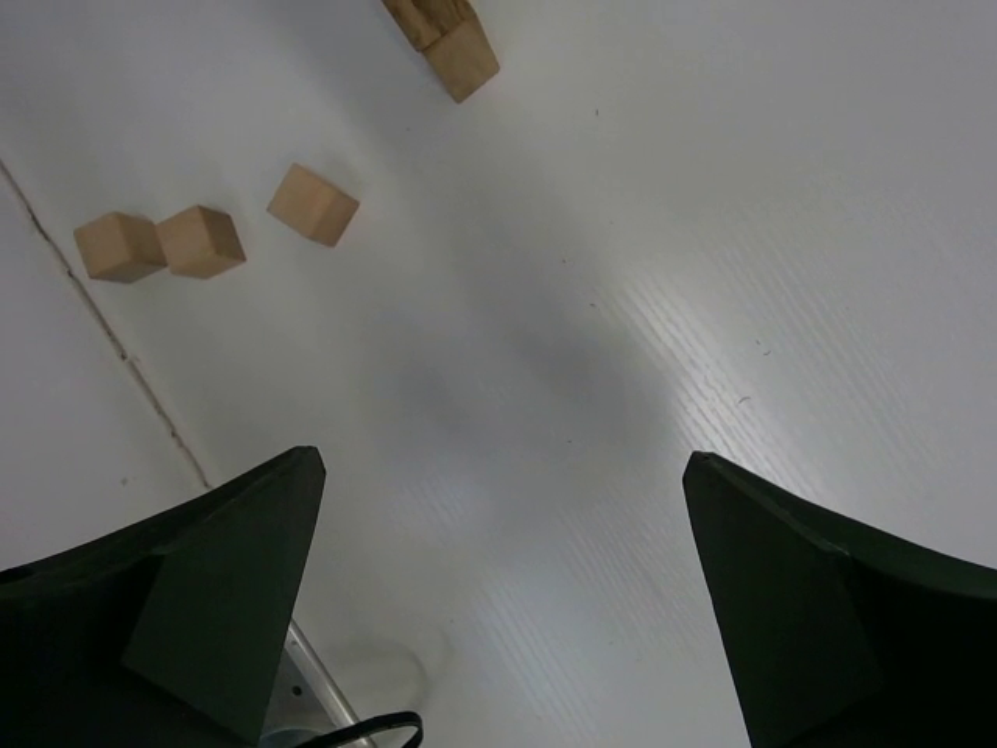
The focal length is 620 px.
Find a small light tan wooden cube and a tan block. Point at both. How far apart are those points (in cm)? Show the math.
Small light tan wooden cube: at (309, 203), depth ≈ 31.7 cm
Tan block: at (119, 245), depth ≈ 33.8 cm
Offset in the image plane ≈ 11.5 cm
Depth offset = 33.8 - 31.7 = 2.1 cm
Distance = sqrt(offset in the image plane^2 + depth offset^2) = sqrt(11.5^2 + 2.1^2) = 11.7 cm
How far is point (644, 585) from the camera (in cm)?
32.7
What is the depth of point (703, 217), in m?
0.313
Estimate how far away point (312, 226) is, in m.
0.318
